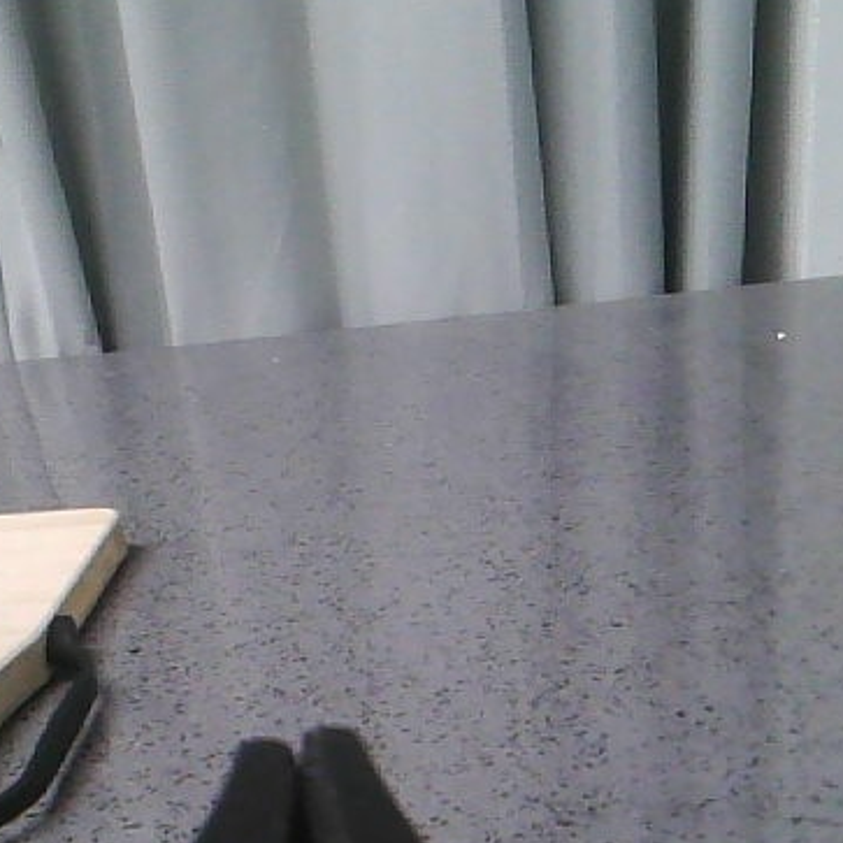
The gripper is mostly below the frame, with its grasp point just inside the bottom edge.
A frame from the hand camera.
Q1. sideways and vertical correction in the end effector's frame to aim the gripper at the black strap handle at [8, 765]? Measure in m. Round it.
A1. 0.08 metres left, 0.10 metres down

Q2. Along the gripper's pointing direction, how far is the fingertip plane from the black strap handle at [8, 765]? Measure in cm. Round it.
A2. 16 centimetres

